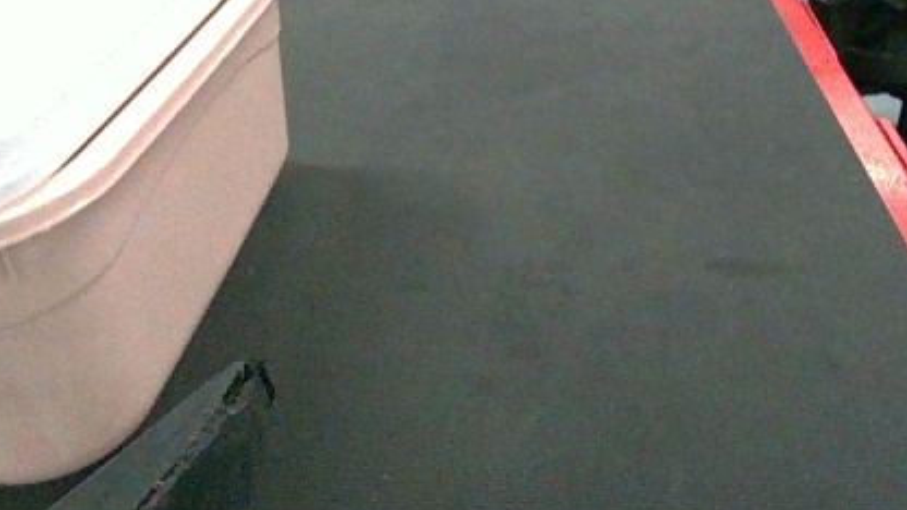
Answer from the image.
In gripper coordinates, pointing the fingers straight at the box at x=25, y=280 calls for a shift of 17.9cm to the left and 9.7cm down.
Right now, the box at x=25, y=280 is 25.4cm from the gripper tips.
